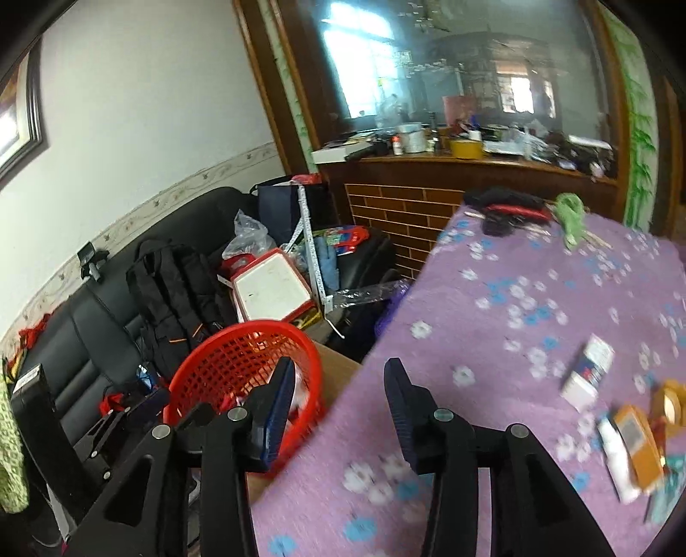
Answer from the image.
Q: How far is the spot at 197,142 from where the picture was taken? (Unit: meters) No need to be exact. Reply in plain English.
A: The estimated depth of the spot at 197,142 from the camera is 1.06m.
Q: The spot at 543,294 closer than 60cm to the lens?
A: yes
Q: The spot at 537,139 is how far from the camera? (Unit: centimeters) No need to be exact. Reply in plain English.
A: The spot at 537,139 has a depth from the camera of 53cm.
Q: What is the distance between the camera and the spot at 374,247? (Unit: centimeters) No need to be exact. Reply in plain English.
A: From the lens, the spot at 374,247 is about 100cm away.
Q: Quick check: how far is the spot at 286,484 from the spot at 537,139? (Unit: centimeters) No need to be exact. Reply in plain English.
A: Measured point to point, the spot at 286,484 and the spot at 537,139 are 100cm apart.
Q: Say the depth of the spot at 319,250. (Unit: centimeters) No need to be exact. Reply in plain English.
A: In this image, the depth of the spot at 319,250 is roughly 100cm.
